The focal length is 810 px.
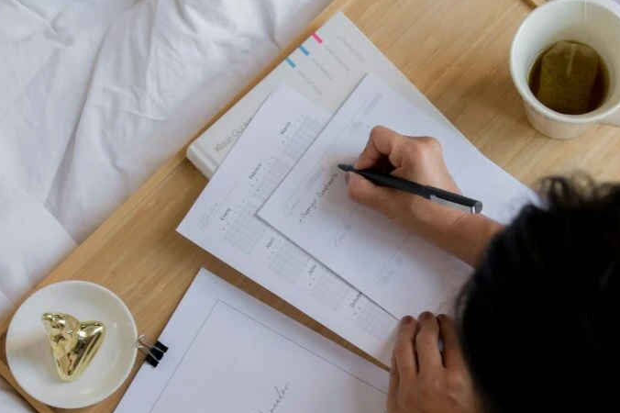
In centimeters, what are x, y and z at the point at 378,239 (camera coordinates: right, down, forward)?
(7, 3, 79)

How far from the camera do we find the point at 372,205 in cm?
77

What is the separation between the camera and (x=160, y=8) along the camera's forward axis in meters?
0.90

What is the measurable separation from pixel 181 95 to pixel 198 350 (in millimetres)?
267

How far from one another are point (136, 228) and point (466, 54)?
0.37m

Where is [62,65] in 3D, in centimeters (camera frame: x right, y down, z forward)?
(-25, -14, 92)

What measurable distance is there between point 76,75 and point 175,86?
0.11 m

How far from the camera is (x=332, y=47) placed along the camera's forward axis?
831 millimetres

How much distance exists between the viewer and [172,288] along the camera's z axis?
0.81 m

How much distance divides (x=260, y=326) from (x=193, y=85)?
0.27 metres

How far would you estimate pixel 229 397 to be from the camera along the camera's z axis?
781 millimetres

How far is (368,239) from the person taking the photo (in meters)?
0.79

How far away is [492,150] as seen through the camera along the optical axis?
80 cm

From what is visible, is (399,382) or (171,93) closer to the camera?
(399,382)

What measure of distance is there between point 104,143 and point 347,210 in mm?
269

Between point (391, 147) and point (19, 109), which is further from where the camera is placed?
point (19, 109)

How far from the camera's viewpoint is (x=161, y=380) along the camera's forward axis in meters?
0.79

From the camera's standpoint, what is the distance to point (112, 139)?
0.89 meters

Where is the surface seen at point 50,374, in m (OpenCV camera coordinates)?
(-0.24, 0.16, 0.79)

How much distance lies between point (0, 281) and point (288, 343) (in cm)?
29
